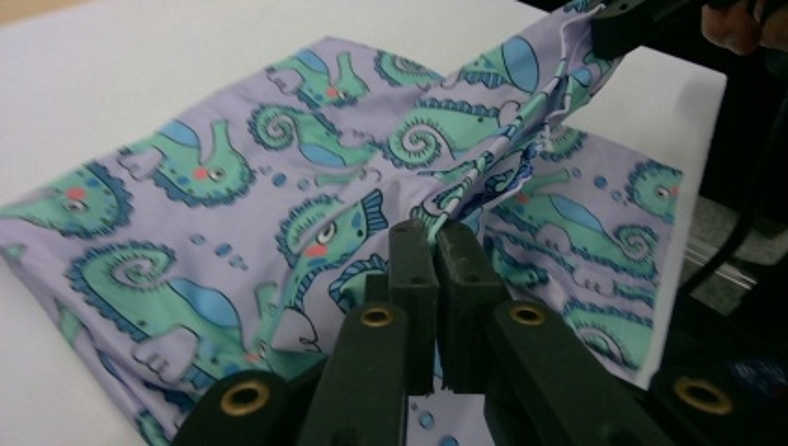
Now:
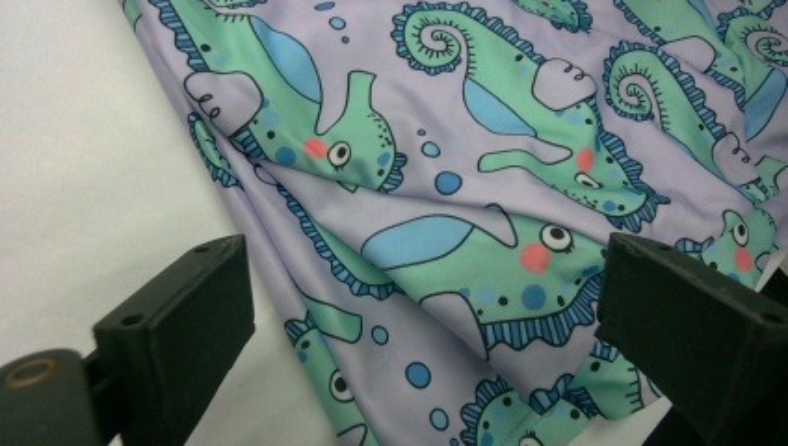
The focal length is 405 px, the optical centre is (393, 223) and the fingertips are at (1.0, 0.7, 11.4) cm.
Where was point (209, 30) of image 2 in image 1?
[140, 307]
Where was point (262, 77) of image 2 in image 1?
[191, 323]
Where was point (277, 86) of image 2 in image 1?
[203, 326]
